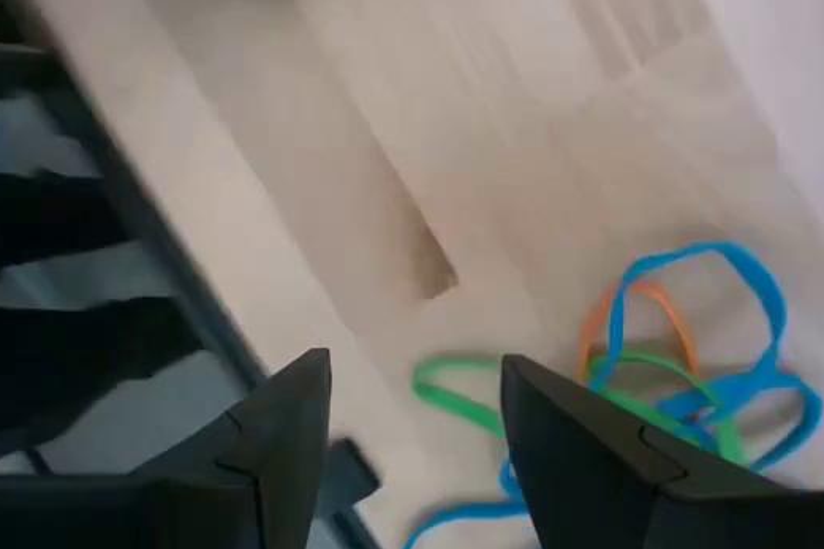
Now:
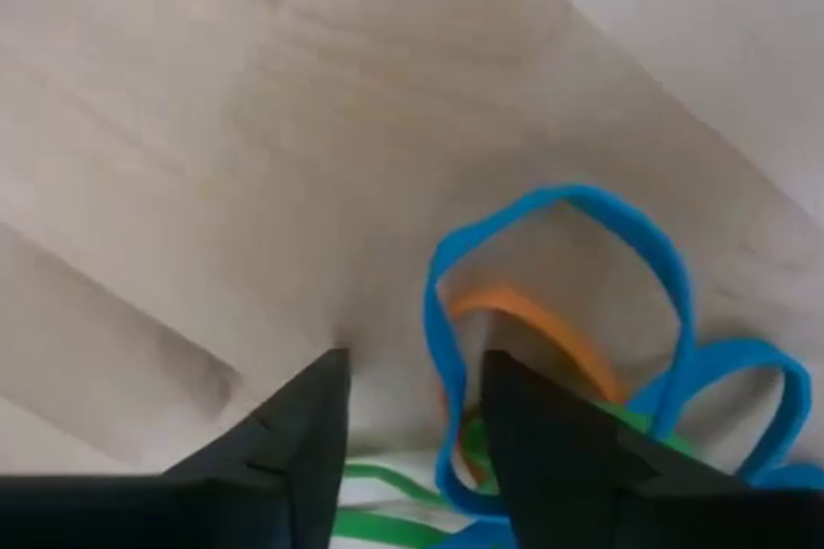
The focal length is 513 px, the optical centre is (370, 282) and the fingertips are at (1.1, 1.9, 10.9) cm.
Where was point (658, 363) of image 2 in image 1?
[738, 367]
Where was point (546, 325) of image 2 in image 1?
[677, 322]
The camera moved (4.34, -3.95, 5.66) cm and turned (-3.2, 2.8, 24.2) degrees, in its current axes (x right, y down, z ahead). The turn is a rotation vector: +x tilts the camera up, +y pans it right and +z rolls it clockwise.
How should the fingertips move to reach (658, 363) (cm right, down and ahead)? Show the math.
Match in image 1: (738, 367)
Lens distortion: small
Without the rotation = (738, 367) rotated by (3.2, -2.8, -24.2) degrees = (699, 189)
Disparity in y = 189 - 363 = -174 px
Pixels from centre = 189 - 282 = -93 px
Depth = (focal length * move down - pixels from centre * move ahead) / disparity = (513 * (-3.95) - (-93) * 5.66) / (-174) = (-2026.35 - (-526.38)) / (-174) = -1499.97 / (-174) = 8.6 cm
Right of the camera = (x - centre x) * depth / focal length = (658 - 370) * 8.6 / 513 = 4.8 cm
Down from the camera = (y - centre y) * depth / focal length = (363 - 282) * 8.6 / 513 = 1.4 cm
From the fingertips = (right, down, depth) - fingertips = (4.8, 1.4, 8.6) - (1.1, 1.9, 10.9) = (3.7, -0.5, -2.3) cm
Between the fingers? maybe
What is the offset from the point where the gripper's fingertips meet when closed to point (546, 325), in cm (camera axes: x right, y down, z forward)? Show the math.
Match in image 1: (677, 322)
Lens distortion: small
Without the rotation = (677, 322) rotated by (3.2, -2.8, -24.2) degrees = (630, 172)
Disparity in y = 172 - 325 = -153 px
Pixels from centre = 172 - 282 = -110 px
Depth = (focal length * move down - pixels from centre * move ahead) / disparity = (513 * (-3.95) - (-110) * 5.66) / (-153) = (-2026.35 - (-622.6)) / (-153) = -1403.75 / (-153) = 9.2 cm
Right of the camera = (x - centre x) * depth / focal length = (546 - 370) * 9.2 / 513 = 3.2 cm
Down from the camera = (y - centre y) * depth / focal length = (325 - 282) * 9.2 / 513 = 0.8 cm
From the fingertips = (right, down, depth) - fingertips = (3.2, 0.8, 9.2) - (1.1, 1.9, 10.9) = (2.1, -1.1, -1.7) cm
Between the fingers? maybe
